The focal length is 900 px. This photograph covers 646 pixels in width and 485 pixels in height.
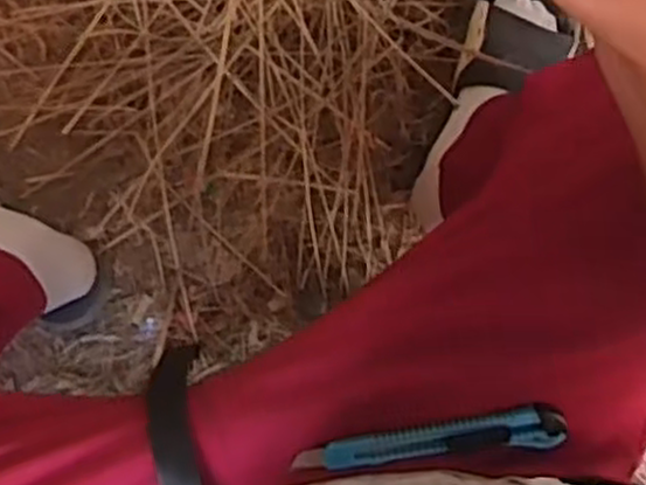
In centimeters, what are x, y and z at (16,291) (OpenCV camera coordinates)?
(-25.5, 4.1, 75.3)

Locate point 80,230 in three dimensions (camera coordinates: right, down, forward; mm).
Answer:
(-236, -11, 874)

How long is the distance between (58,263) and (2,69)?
0.663ft

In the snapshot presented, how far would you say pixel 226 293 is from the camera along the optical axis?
0.896 metres

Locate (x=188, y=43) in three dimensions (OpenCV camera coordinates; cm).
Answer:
(-12.2, -18.1, 81.8)

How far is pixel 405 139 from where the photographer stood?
0.881 metres

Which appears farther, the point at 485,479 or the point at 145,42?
the point at 145,42

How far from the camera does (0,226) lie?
0.805 m

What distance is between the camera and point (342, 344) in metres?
0.527

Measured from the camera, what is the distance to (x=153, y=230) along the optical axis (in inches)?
34.72

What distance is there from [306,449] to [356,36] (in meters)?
0.428

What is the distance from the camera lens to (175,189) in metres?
0.869

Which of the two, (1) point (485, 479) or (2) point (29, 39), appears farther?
(2) point (29, 39)

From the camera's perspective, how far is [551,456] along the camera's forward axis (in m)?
0.544

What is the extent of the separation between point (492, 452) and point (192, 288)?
42.3cm

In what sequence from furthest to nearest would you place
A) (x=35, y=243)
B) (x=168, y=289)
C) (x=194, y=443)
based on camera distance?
(x=168, y=289) > (x=35, y=243) > (x=194, y=443)

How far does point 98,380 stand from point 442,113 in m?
0.426

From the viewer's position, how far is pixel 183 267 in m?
0.884

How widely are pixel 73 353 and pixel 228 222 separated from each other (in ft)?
0.658

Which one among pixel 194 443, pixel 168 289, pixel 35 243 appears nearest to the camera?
pixel 194 443

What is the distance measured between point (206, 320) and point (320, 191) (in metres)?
0.172

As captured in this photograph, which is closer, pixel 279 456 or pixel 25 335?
pixel 279 456

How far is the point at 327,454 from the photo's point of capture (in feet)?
1.746
